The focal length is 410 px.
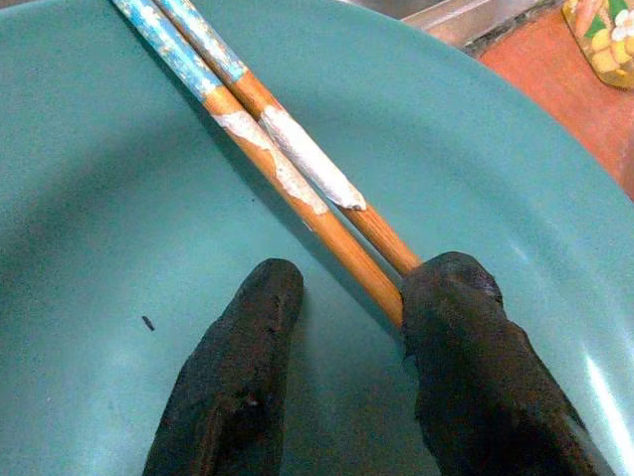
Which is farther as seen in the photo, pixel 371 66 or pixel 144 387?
pixel 371 66

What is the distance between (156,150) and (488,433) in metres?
0.09

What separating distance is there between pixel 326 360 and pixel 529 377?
49 mm

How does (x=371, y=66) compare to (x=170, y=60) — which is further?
(x=371, y=66)

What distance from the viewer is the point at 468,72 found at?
0.432 ft

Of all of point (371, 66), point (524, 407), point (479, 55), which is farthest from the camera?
point (479, 55)

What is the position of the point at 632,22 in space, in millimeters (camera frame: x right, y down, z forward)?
(193, -132, 246)

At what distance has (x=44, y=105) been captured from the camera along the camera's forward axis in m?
0.08

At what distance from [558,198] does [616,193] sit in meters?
0.02

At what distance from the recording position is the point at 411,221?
0.12 metres

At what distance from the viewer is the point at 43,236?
3.09 inches

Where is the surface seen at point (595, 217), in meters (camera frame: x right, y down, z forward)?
(0.089, -0.006, 0.129)

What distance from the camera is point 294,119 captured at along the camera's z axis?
0.358ft

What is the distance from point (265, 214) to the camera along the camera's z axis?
0.10 meters

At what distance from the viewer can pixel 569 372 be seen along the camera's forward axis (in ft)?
0.40

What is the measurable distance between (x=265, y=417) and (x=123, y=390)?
0.116ft

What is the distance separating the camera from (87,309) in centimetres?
8.1

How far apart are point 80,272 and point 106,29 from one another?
0.05 metres

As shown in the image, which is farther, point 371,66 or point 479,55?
point 479,55

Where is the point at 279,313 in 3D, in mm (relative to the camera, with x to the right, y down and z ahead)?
(-7, 15, 80)

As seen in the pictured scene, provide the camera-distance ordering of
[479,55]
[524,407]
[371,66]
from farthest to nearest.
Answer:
1. [479,55]
2. [371,66]
3. [524,407]

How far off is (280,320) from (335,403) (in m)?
0.03

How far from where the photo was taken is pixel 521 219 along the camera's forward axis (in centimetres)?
12.9
